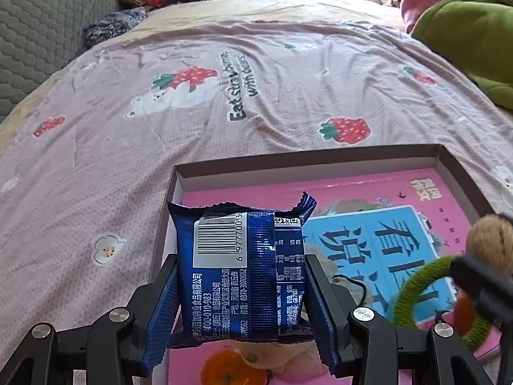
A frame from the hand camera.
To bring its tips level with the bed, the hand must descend 8 centimeters.
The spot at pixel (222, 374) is 3 centimeters above the bed.
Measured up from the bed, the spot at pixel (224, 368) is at 3 centimeters.
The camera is 20 centimeters above the bed.
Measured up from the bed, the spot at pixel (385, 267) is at 0 centimeters.
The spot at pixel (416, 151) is 2 centimeters above the bed.
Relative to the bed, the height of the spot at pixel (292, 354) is 3 centimeters.
